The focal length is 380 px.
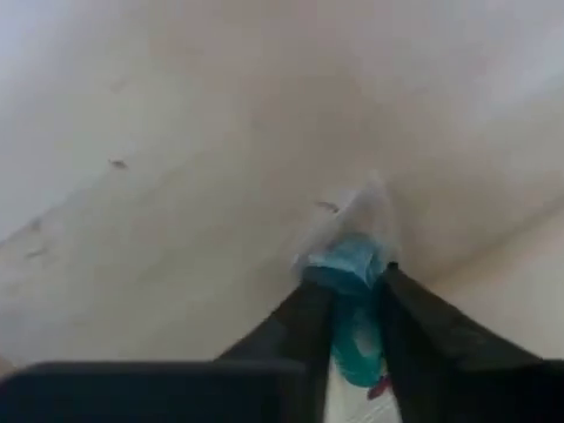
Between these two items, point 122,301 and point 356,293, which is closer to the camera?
point 356,293

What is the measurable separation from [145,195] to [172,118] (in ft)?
0.07

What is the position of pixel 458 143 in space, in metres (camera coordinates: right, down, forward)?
(0.048, -0.018, 0.099)

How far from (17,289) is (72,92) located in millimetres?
60

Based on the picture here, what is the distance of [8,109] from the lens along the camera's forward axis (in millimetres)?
106

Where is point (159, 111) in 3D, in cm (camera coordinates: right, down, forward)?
(-3.2, -2.6, 10.3)

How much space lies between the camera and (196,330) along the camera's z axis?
116mm

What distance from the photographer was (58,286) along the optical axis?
0.12 m

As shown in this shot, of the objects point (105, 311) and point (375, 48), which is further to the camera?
point (105, 311)

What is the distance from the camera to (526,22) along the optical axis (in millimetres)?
91

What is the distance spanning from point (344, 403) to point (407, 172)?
0.247 feet

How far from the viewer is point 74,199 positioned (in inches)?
4.33

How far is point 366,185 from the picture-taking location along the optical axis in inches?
4.06

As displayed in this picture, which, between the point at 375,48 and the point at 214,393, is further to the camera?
the point at 375,48

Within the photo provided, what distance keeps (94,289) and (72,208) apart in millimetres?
24

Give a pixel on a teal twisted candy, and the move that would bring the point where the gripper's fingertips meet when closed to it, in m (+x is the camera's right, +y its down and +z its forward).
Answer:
(351, 261), offset (-0.004, -0.008, -0.013)

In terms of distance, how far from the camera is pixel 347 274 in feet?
0.30

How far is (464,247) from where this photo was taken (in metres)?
0.10
